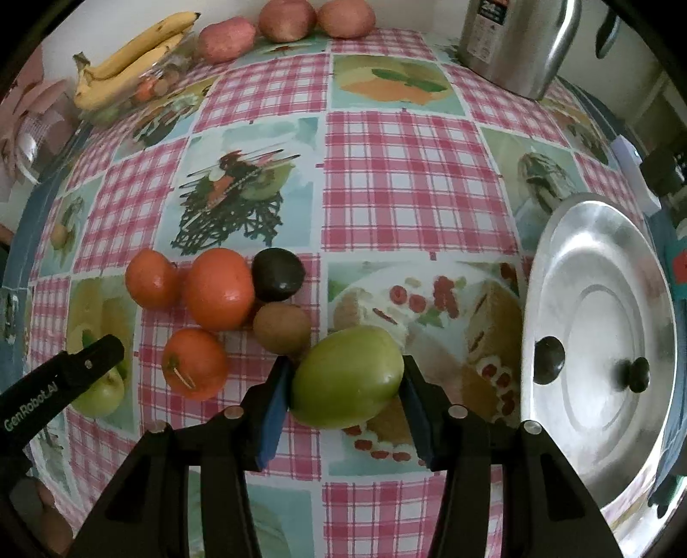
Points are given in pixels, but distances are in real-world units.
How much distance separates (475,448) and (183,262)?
175mm

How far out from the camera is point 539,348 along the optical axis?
0.361 ft

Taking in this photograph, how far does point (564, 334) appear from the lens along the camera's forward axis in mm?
125

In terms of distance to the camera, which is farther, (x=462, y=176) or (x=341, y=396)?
(x=462, y=176)

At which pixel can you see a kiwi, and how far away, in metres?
(281, 328), 0.113 metres

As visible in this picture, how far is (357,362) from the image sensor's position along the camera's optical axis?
0.092 m

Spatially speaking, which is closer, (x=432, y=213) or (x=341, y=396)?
(x=341, y=396)

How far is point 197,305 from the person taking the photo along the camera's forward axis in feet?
0.355

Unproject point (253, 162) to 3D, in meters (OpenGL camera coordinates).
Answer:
(-0.063, 0.094, -0.162)

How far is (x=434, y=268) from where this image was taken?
0.138 metres

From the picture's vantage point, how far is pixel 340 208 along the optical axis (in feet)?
0.489

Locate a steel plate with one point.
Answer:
[601, 343]

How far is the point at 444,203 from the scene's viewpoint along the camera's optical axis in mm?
148

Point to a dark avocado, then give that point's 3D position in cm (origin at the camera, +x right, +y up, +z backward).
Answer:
(277, 274), at (-3.1, 1.0, -12.1)

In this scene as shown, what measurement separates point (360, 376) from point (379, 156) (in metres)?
0.140

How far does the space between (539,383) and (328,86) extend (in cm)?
27.4

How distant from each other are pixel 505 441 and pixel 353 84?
0.264 m

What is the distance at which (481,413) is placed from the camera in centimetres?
11.8

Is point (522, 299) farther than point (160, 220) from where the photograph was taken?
No

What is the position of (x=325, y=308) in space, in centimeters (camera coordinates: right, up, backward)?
(-0.9, -0.7, -13.6)

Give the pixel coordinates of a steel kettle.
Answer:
[515, 43]
